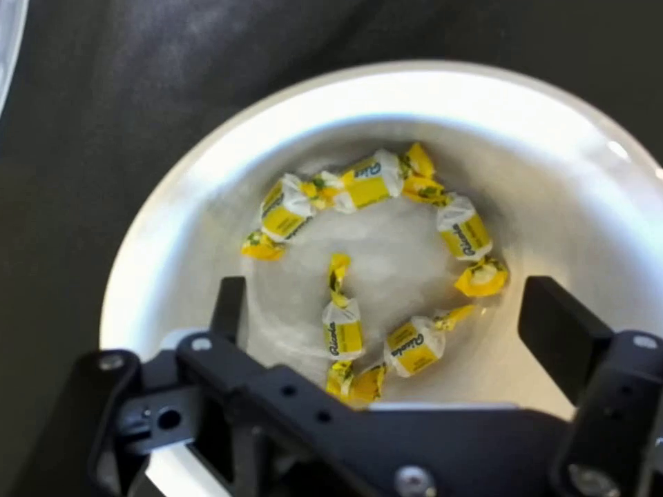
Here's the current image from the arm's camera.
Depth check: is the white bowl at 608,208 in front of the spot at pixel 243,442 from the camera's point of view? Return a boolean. False
